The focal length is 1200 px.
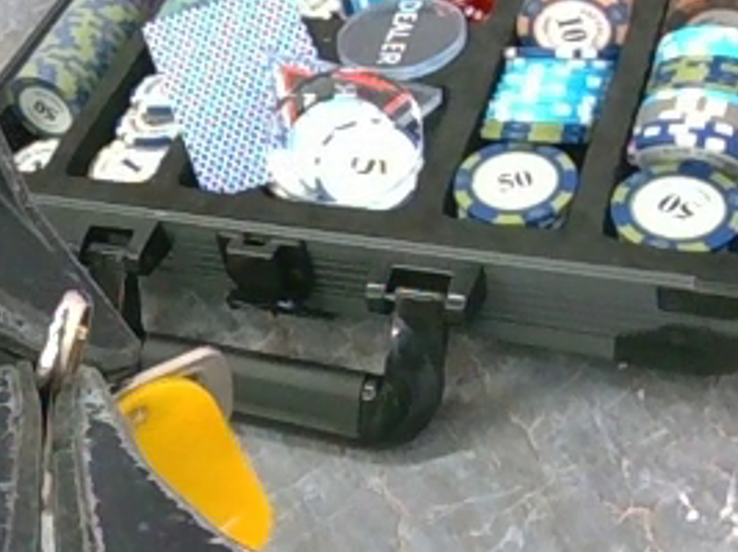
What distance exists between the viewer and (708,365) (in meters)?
0.420

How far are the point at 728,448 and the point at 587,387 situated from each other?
47 mm

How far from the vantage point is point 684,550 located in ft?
1.304

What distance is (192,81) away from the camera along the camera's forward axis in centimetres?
48.2

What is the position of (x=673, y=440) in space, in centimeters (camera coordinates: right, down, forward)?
(9.4, 5.3, 42.4)

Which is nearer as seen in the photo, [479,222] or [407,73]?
[479,222]

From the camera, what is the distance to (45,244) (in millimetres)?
171

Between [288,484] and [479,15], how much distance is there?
204 mm

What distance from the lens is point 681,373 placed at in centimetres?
43.9

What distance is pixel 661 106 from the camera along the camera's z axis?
43.1 centimetres

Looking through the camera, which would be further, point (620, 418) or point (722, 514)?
point (620, 418)

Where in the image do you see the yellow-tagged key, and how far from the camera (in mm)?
(197, 454), 165 mm

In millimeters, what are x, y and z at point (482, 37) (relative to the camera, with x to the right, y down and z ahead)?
(41, -93, 486)

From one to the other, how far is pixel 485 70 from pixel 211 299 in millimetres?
136

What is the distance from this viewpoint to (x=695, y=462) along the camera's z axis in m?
0.417

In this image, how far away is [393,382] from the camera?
418 mm

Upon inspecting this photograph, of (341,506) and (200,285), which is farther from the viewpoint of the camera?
(200,285)

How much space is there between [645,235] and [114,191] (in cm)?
18.9
